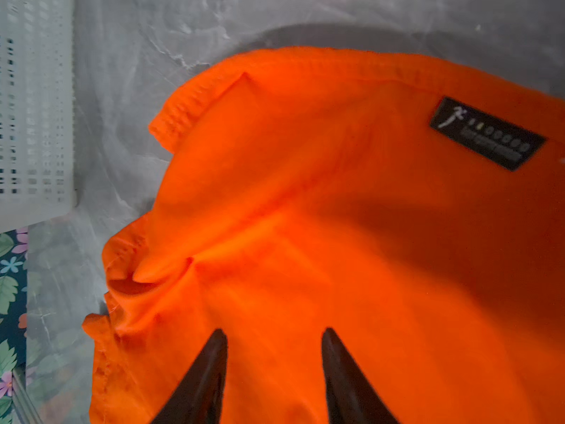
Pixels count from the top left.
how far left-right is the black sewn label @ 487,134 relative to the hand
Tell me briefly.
That's 9.2 centimeters to the right.
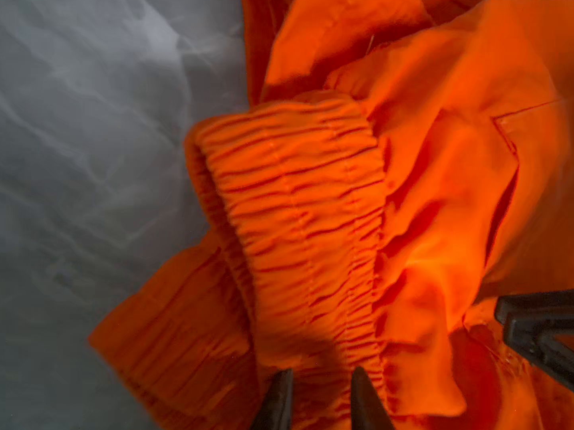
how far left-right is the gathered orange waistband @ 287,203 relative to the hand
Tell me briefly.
That's 0.9 centimeters to the left.
